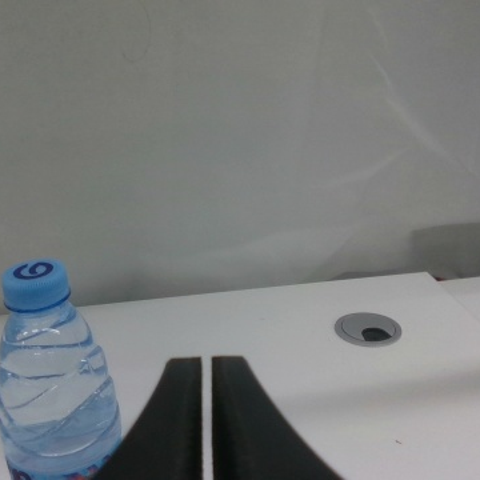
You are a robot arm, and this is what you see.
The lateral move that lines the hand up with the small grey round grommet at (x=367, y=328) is 153mm right.
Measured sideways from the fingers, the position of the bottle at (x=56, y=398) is 68mm left.
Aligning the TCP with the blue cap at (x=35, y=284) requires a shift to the left.
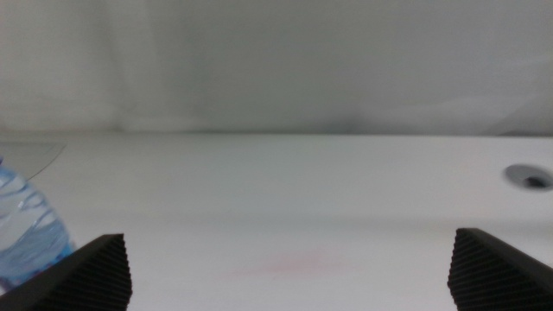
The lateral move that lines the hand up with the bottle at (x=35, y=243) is 197mm left.
